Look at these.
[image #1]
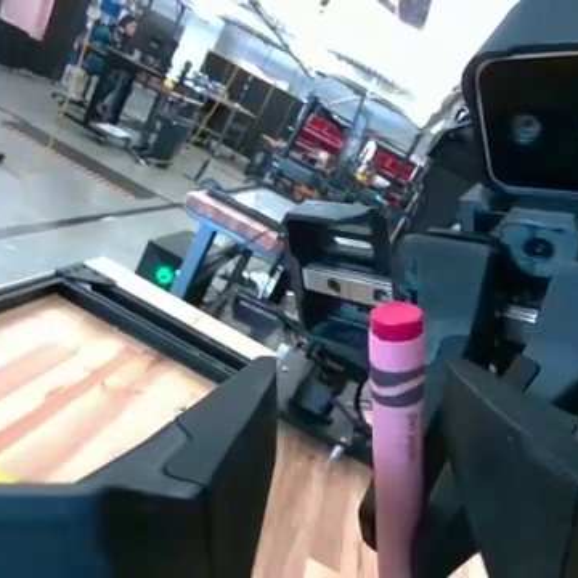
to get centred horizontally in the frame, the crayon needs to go left.
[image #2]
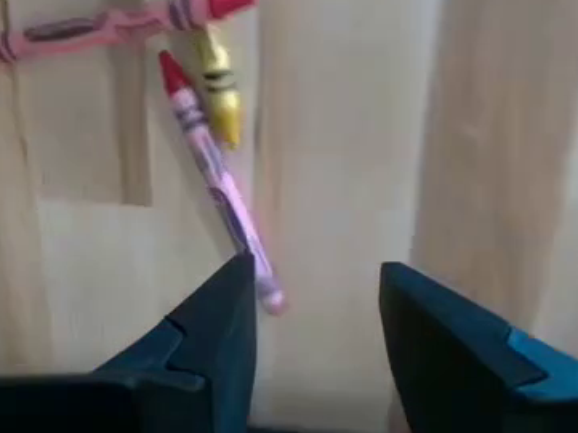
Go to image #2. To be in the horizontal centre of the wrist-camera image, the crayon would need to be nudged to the right.
